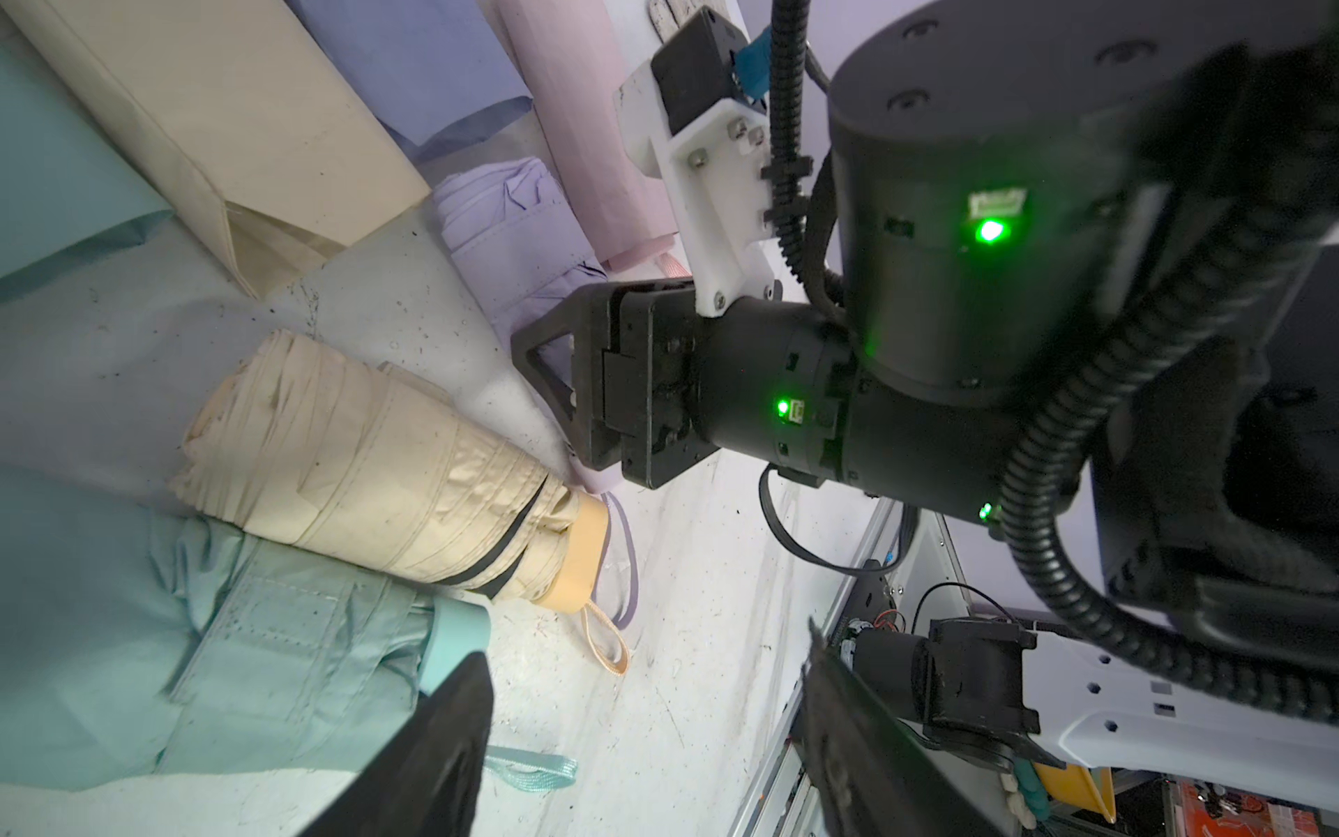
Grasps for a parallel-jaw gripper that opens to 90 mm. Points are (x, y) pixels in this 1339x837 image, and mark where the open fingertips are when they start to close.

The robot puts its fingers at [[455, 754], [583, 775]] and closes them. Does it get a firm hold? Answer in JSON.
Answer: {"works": true}

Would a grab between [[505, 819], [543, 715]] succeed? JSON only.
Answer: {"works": true}

